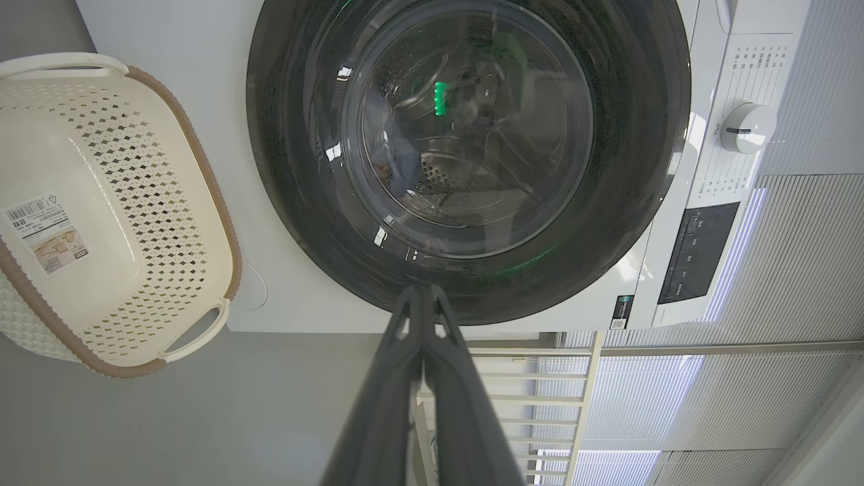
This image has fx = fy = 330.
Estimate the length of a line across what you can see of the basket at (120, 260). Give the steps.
Physical span ≈ 28.7 cm
Endpoints: (120, 63), (120, 376)
Span in pixels = 376 − 63 = 313 px
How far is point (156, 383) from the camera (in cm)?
45.0
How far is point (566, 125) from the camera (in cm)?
36.1
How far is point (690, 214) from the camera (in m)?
0.39
